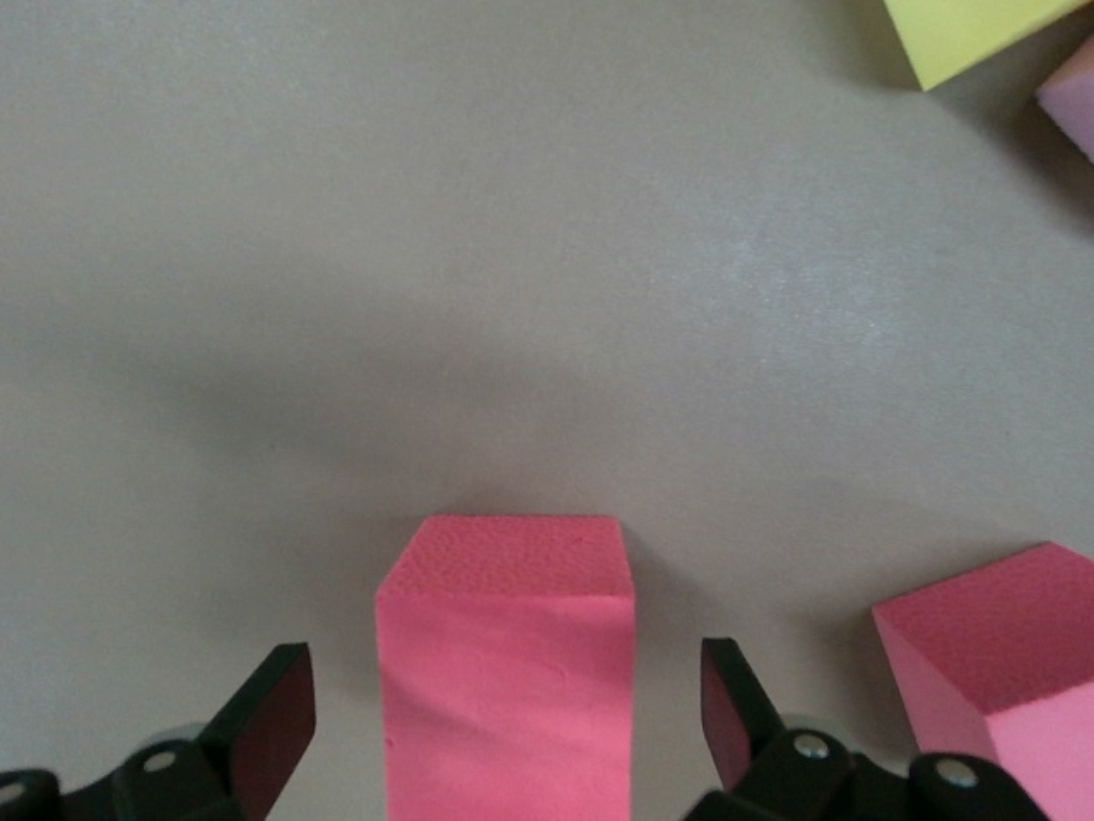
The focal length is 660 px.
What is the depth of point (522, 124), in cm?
18.9
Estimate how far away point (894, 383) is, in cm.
19.7
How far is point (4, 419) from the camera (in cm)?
20.5
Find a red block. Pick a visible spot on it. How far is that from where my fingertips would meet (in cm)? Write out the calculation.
Where the fingertips would meet: pixel (507, 654), depth ≈ 16.4 cm
Red block: pixel (506, 661), depth ≈ 14.9 cm
Forward = object depth - fingertip depth = 14.9 - 16.4 = -1.5 cm
Right of the fingertips ≈ 0.1 cm
Down from the fingertips ≈ -0.4 cm
Straight-line distance = √(forward² + right² + down²) = √((-1.5)² + 0.1² + (-0.4)²) = 1.6 cm
